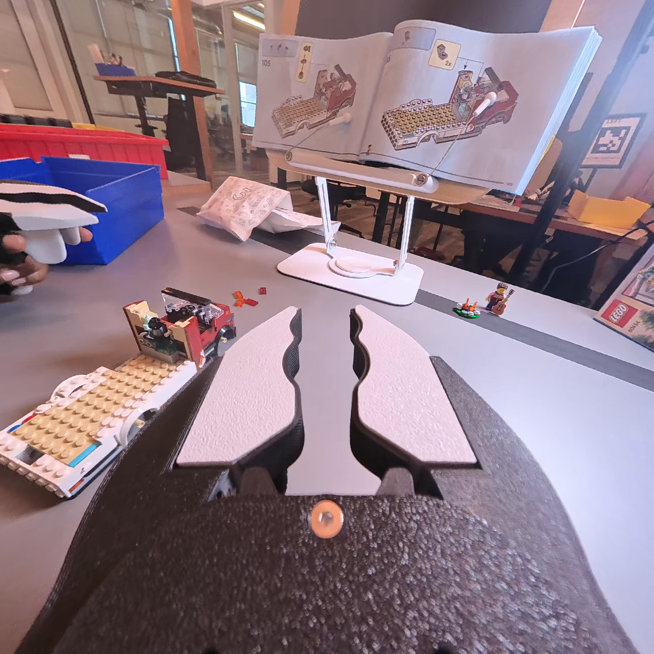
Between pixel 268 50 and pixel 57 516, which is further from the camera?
pixel 268 50

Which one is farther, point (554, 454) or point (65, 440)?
point (554, 454)

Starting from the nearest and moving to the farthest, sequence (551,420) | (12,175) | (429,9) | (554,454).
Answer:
(554,454) → (551,420) → (429,9) → (12,175)

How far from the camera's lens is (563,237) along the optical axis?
1.355 m

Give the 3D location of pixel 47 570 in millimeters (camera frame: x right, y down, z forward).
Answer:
(-140, 122, 137)

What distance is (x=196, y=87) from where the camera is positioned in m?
2.617

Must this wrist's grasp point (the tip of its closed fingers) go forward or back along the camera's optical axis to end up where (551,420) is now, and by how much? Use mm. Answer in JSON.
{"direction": "forward", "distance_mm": 100}

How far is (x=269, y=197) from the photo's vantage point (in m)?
0.534

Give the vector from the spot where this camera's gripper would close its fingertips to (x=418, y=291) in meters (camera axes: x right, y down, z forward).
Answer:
(0.145, -0.048, 0.289)

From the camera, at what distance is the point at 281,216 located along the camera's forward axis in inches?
21.07

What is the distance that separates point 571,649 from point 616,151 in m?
2.890

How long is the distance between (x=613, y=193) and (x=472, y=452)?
2754mm

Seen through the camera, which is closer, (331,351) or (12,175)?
(331,351)

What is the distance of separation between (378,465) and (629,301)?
1.640 ft

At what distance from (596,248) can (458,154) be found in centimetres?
165.5

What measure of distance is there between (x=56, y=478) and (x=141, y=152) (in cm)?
90.6

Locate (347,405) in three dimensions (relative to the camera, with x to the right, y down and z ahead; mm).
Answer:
(18, 68, 238)

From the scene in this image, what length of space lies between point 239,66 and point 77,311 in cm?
661.0

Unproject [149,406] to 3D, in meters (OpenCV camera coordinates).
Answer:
(-0.126, 0.056, 0.194)

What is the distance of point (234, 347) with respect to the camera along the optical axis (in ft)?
0.323

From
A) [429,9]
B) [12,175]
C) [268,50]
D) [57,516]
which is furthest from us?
[12,175]

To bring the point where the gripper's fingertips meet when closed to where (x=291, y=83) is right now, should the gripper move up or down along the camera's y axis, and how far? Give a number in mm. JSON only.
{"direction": "up", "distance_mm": 314}

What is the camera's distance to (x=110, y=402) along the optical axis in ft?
0.646

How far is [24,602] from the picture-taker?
0.418 ft

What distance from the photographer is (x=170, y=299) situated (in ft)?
0.849

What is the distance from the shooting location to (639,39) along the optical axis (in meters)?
0.742

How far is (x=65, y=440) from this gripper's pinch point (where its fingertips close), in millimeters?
183
